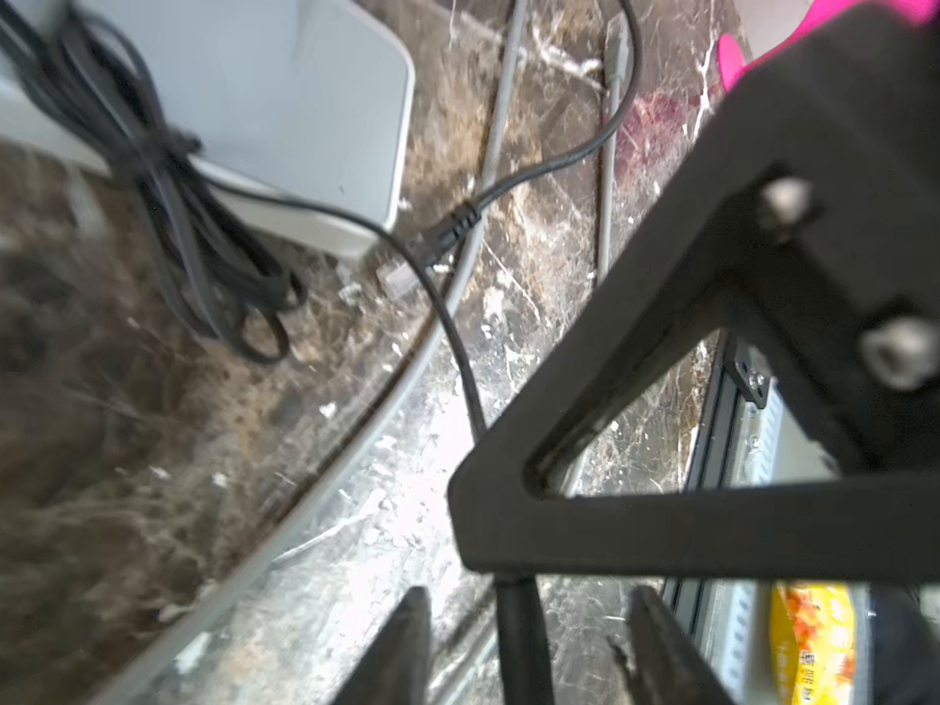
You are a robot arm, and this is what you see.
If the plug drifted to the left in the image and the switch didn't move, would the two get closer horizontally? yes
If this photo were mirrored left to right, would the switch end up on the left half? no
Scanning this photo from top to bottom, which do you reach first, the plug or the switch? the switch
Under the convention that brightness falls off with distance from the lens in a depth image, which object shows up more brightly, the switch or the plug? the plug
With a depth crop keeping only points farther than some threshold, which of the switch or the plug could be kept while the other is removed? the switch
